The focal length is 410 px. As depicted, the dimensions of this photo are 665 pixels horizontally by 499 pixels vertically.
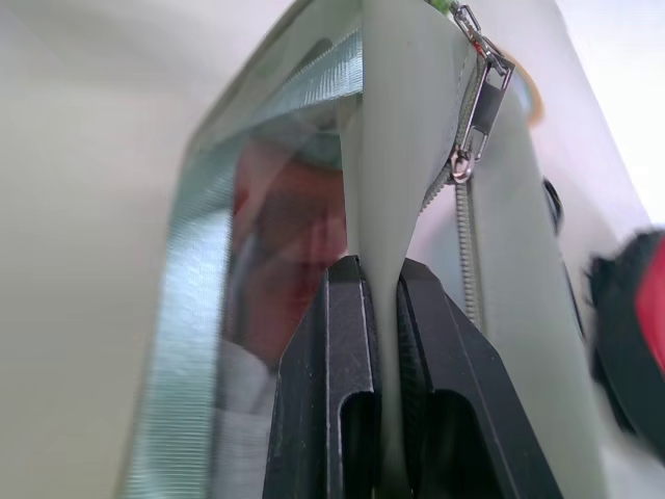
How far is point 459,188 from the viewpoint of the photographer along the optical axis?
110 millimetres

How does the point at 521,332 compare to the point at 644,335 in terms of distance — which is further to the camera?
the point at 644,335

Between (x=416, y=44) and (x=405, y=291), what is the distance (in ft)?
0.215

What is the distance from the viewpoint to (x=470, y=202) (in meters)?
0.107

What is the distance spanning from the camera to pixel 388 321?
0.234ft

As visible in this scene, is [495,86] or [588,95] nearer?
[495,86]

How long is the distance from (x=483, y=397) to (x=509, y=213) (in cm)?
6.2

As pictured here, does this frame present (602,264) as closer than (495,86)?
No

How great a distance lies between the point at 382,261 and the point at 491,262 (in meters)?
0.036

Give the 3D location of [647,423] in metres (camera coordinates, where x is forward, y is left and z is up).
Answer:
(0.330, -0.260, -0.142)

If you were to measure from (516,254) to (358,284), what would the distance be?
5.1 cm

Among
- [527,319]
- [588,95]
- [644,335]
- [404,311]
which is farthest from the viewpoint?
[588,95]

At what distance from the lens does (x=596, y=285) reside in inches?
16.81

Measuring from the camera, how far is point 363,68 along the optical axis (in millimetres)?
93

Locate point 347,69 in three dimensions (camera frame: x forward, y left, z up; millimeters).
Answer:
(99, -5, 43)

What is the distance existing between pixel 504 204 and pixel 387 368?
0.201 feet

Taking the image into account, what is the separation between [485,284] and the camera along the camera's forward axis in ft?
0.319

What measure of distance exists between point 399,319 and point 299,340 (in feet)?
0.058

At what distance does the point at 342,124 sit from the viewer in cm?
10.6

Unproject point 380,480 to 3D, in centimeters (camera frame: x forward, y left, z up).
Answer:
(6.3, -0.8, -3.6)

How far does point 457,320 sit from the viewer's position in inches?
2.66

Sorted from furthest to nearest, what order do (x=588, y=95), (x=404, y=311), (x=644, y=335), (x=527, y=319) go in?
(x=588, y=95) > (x=644, y=335) > (x=527, y=319) > (x=404, y=311)

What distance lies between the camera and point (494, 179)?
0.109 metres
